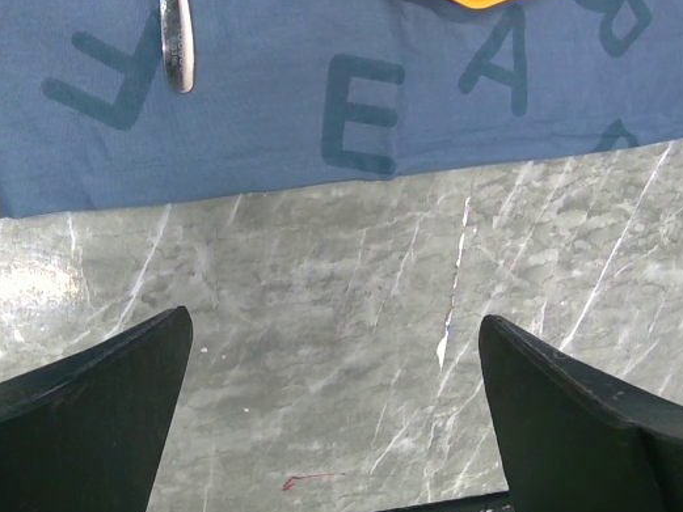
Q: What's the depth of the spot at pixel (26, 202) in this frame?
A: 21.9 centimetres.
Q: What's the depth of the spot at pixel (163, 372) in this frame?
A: 13.0 centimetres.
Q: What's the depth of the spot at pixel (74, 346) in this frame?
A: 25.0 centimetres.
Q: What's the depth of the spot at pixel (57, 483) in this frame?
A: 8.4 centimetres.
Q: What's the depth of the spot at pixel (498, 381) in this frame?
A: 12.8 centimetres.
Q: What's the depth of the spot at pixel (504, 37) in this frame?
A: 29.3 centimetres.
